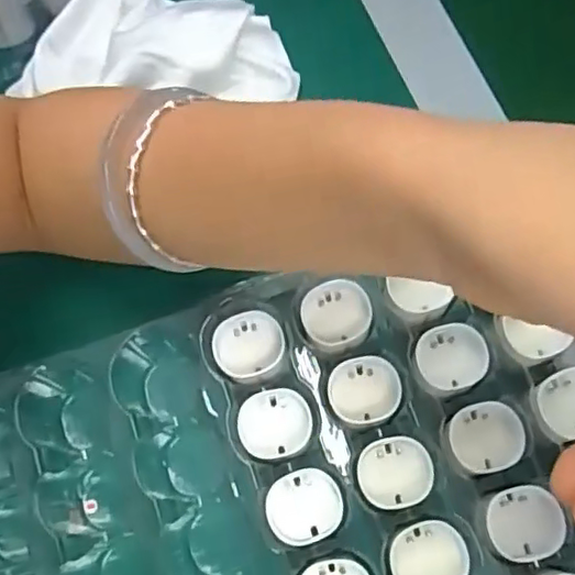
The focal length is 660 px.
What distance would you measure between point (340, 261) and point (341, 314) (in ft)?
0.352

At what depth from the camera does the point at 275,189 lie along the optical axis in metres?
0.197

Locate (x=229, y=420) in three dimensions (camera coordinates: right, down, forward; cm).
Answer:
(-2.4, 5.7, 28.0)

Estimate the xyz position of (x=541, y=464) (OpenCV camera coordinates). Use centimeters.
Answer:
(10.6, 7.4, 26.4)

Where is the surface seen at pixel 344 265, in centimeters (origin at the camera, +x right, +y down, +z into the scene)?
(1.8, -0.6, 19.6)

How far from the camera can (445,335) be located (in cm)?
28.8

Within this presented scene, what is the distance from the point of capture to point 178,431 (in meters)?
0.309

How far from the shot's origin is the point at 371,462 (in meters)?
0.278

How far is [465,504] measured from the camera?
271 mm

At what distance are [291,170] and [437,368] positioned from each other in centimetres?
14.1

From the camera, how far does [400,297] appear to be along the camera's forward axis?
291 millimetres

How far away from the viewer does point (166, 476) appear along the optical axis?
0.308m

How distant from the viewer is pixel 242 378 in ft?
0.930

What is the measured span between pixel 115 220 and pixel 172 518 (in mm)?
145

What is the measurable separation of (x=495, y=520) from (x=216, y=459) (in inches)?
5.06

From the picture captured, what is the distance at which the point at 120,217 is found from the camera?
0.784 feet
